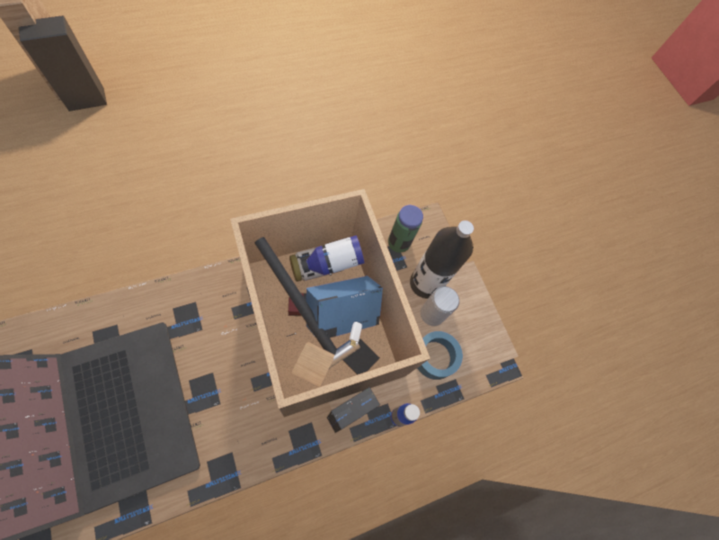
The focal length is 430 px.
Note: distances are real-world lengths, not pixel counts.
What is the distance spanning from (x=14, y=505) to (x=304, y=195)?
142.9 cm

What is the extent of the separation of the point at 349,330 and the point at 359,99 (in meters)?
1.58

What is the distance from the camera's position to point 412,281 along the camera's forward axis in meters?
1.10

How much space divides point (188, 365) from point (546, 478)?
135.0 centimetres

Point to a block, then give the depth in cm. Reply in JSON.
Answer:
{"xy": [313, 364], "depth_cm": 83.6}

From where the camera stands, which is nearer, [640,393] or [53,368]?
[53,368]

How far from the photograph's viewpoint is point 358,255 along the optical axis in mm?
930

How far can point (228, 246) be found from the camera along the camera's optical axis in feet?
5.87

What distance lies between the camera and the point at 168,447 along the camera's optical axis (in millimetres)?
912

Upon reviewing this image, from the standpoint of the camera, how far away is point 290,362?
1.02 meters

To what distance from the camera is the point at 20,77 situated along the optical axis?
1.99 meters

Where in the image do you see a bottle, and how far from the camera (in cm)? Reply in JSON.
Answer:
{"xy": [334, 256], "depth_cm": 92.6}

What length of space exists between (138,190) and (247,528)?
138.8 centimetres

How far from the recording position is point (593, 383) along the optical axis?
1.75 metres

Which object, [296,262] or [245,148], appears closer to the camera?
[296,262]

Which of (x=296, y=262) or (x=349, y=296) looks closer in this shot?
(x=349, y=296)

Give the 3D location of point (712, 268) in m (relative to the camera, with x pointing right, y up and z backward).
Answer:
(1.665, 0.006, -2.032)

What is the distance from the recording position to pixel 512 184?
6.839ft

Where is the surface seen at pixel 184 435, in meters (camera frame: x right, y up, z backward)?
(-0.375, -0.354, -0.925)
